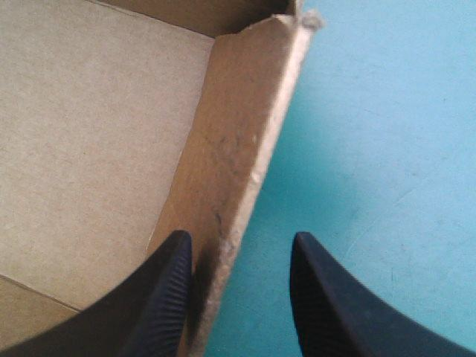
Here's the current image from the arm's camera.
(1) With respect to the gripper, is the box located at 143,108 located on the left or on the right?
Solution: left
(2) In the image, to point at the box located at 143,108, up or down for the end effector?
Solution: up
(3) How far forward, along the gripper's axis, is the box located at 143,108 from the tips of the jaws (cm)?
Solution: about 9.6 cm
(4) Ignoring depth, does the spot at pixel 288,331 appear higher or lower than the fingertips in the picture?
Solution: lower
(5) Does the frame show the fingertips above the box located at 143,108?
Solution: no
